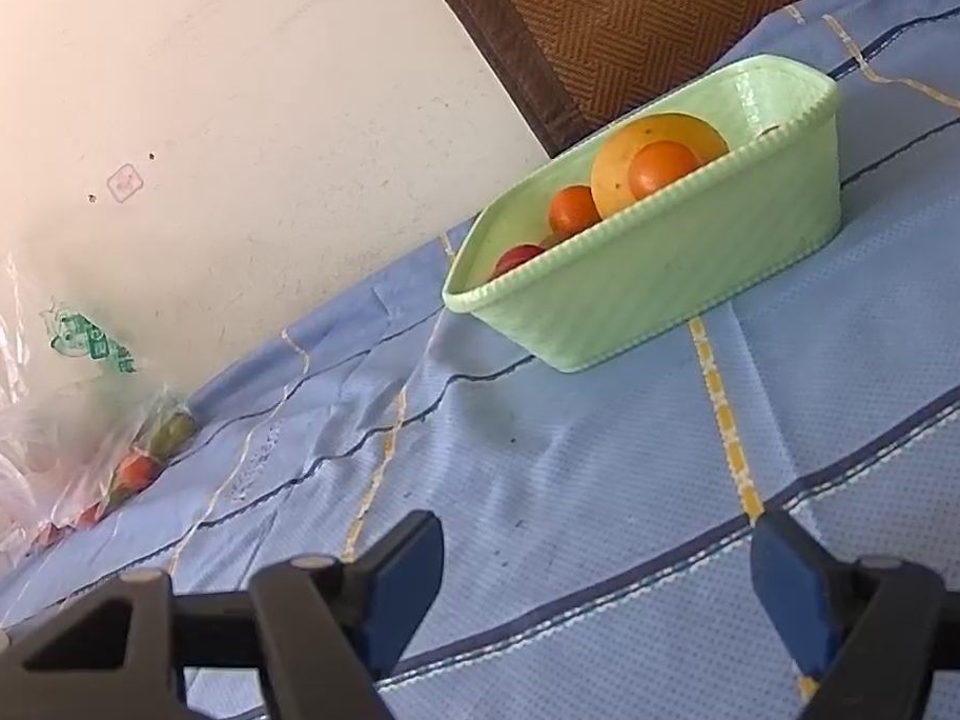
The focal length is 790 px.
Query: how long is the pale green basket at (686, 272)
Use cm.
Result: 15
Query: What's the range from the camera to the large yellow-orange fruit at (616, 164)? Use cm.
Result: 32
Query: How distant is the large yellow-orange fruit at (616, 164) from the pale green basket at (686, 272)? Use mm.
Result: 67
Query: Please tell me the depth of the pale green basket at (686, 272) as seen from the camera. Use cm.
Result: 28
